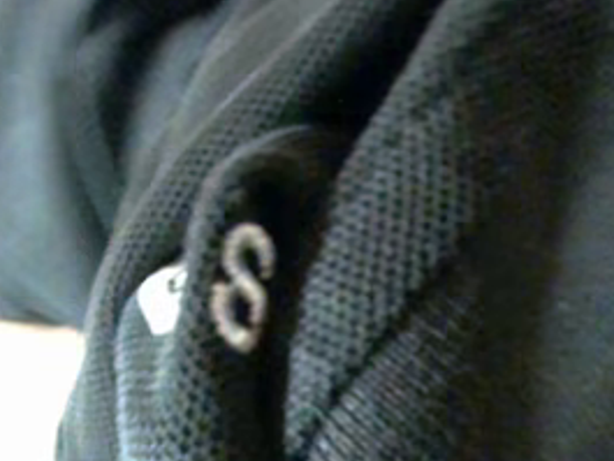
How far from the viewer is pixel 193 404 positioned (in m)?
0.076

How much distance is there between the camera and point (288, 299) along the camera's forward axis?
79mm

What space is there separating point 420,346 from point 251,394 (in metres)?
0.018

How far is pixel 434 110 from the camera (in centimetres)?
7.7

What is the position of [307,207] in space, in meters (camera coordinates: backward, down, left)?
(-0.080, -0.002, 0.000)

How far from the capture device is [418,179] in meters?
0.077

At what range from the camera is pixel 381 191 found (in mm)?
77

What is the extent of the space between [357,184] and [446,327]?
0.017 m

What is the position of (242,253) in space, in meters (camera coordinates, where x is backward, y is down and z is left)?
(-0.079, 0.002, 0.006)

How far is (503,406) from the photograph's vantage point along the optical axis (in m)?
0.081

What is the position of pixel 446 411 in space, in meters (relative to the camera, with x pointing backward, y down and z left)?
(-0.076, 0.019, -0.014)

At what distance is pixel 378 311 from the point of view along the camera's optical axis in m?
0.076

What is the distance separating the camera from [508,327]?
82 millimetres

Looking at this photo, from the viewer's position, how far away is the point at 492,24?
0.257ft
